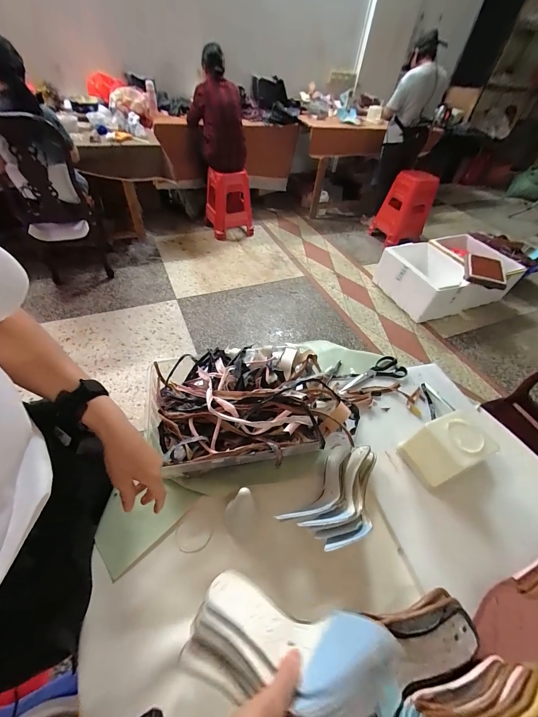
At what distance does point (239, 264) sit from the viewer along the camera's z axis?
2252mm

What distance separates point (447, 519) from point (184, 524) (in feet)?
1.64

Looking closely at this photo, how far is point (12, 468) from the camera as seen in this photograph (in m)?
0.20

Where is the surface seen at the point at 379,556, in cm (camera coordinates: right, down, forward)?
(19.4, 35.3, 49.2)

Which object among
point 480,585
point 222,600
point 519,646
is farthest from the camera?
point 480,585

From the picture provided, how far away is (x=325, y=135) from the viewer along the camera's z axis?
2364 millimetres

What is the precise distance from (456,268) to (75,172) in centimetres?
258.2

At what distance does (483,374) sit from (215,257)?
208.8 centimetres

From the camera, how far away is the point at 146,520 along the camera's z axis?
48.7 centimetres

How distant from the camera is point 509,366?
1886 mm

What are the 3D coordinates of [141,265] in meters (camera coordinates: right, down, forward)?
(-0.975, -0.701, 2.136)

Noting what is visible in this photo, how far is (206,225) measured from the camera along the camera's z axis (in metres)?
2.55

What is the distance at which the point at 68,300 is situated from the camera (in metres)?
1.78

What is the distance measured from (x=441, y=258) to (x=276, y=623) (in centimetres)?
247.0

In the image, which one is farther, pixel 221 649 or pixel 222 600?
pixel 222 600

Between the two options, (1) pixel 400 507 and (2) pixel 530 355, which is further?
(2) pixel 530 355

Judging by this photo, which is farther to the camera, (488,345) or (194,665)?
(488,345)

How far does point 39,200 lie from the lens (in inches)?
63.50

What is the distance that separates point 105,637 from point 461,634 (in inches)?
20.64

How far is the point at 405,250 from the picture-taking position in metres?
2.25

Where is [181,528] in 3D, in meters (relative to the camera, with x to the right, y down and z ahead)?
(-0.160, 0.309, 0.490)

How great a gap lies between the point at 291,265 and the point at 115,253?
1.39 m

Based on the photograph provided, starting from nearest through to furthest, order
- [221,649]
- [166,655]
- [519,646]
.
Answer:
[221,649] < [166,655] < [519,646]
